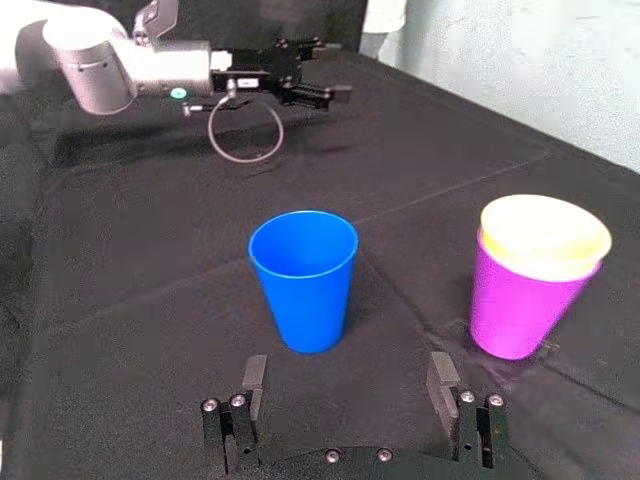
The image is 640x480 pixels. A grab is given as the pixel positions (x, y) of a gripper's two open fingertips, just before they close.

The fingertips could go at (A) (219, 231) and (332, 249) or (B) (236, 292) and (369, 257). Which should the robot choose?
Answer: B

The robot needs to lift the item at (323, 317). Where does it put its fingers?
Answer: [[239, 284], [373, 270]]

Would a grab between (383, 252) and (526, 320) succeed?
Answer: No

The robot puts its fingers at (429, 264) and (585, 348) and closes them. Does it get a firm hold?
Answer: No

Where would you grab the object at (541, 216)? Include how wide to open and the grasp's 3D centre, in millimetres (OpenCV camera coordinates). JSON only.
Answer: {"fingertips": [[457, 243], [608, 293]], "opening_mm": 86, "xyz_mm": [122, 12, 235]}

